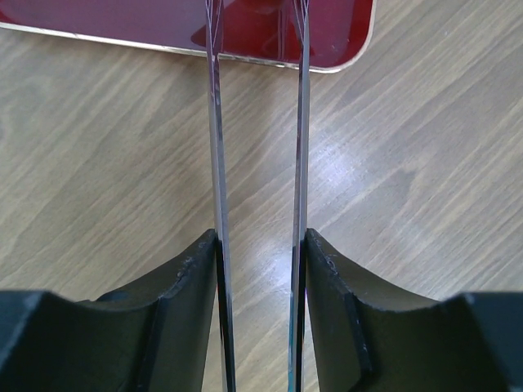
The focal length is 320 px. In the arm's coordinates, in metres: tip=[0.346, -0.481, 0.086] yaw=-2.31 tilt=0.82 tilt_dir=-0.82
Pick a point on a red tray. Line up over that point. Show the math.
Red tray: at (258, 33)
Spot straight below the gripper: (252, 217)
Offset right in the picture ≈ 0.004 m
Offset up in the picture ≈ 0.120 m
Picture right, in the arm's axes = (cos(yaw), sin(yaw)) = (cos(-2.31), sin(-2.31)) = (-0.674, -0.739)
Picture up, in the arm's axes = (-sin(yaw), cos(yaw)) = (0.739, -0.674)
Move = offset right × picture right + offset up × picture up = 0.004 × (-0.674, -0.739) + 0.120 × (0.739, -0.674) = (0.086, -0.084) m
Target = tip + move = (0.346, -0.481) + (0.086, -0.084) = (0.432, -0.565) m
Distance to move = √(0.086² + (-0.084)²) = 0.120 m
Lined up before moving (within 0.02 m)? 0.120 ≥ 0.02, so no
